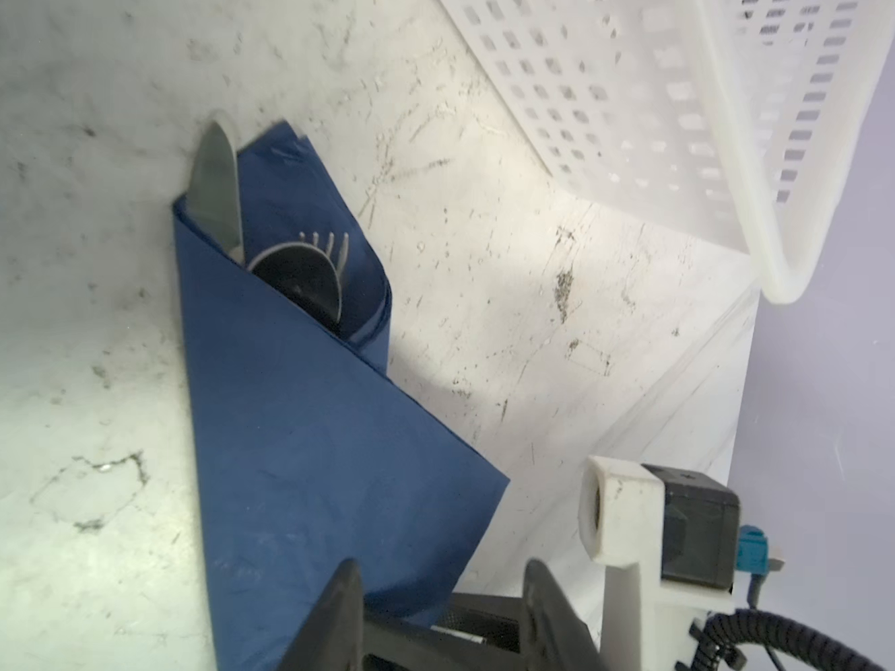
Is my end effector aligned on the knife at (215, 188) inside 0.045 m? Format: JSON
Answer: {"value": false}
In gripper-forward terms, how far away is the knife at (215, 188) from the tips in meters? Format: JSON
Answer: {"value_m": 0.075}
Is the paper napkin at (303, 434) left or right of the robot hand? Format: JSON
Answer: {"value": "left"}
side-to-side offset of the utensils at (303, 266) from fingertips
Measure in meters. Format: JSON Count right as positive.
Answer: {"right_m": -0.045}
